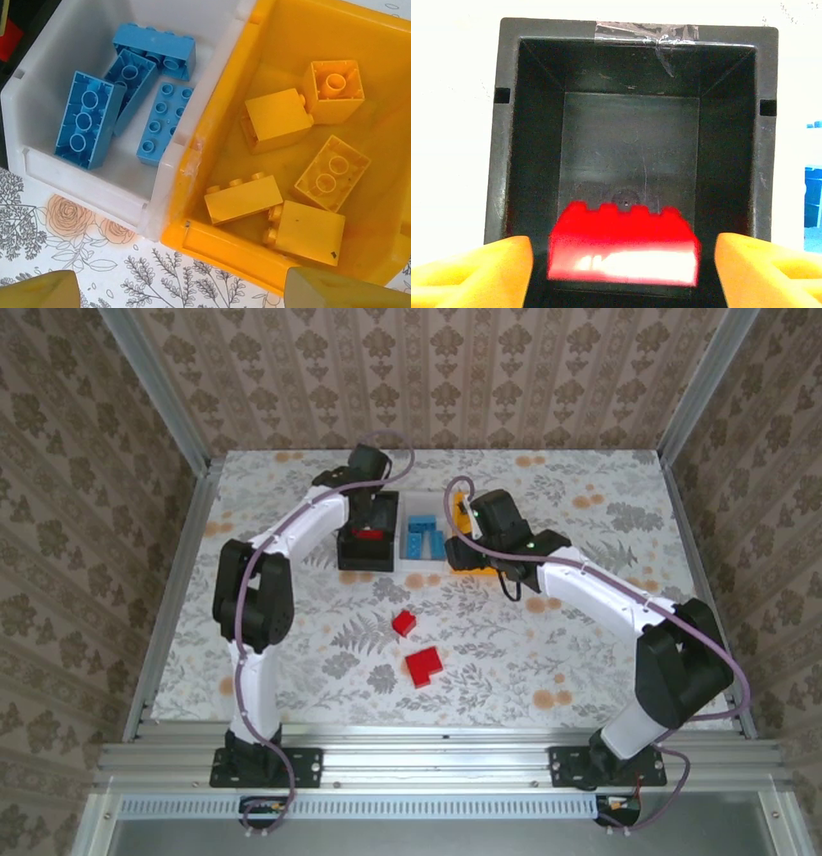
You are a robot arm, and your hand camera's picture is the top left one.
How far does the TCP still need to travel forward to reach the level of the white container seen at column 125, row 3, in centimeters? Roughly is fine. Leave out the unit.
23
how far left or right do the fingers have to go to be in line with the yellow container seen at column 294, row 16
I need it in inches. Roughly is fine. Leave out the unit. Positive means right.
3
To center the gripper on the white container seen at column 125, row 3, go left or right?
left
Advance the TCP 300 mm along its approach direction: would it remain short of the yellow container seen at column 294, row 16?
no
